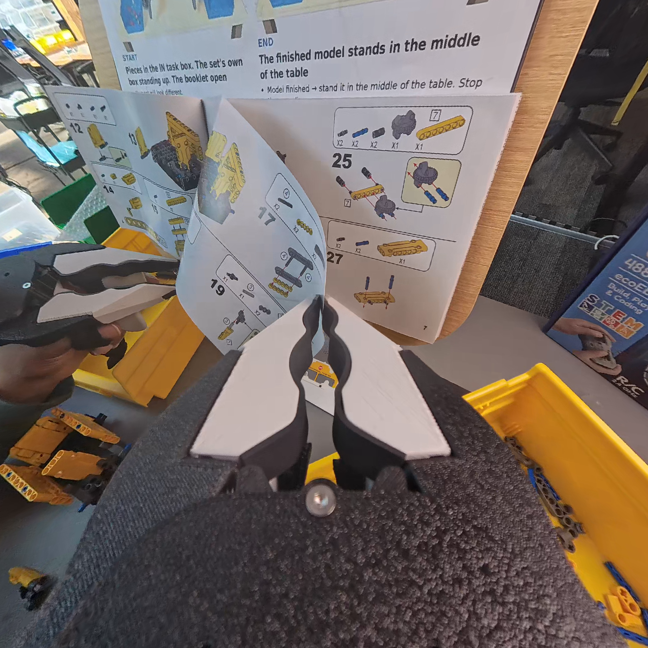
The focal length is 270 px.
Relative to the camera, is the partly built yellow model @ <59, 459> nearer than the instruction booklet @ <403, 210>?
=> nope
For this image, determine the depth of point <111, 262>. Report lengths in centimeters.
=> 24.0 cm
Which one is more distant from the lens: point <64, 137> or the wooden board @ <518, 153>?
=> point <64, 137>
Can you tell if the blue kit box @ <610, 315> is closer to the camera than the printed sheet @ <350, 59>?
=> nope
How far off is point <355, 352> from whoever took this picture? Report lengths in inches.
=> 3.7 in
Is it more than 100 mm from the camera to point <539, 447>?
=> yep
